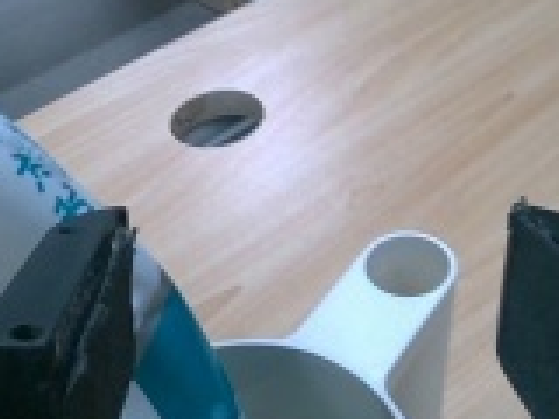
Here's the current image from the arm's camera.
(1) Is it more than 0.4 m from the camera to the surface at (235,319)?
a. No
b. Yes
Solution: a.
